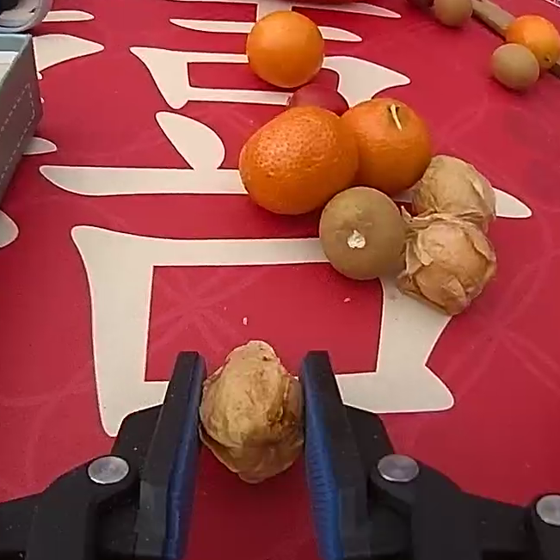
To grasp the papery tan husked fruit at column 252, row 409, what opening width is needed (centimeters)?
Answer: roughly 2.4 centimeters
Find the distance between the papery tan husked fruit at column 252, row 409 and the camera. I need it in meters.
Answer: roughly 0.103 meters
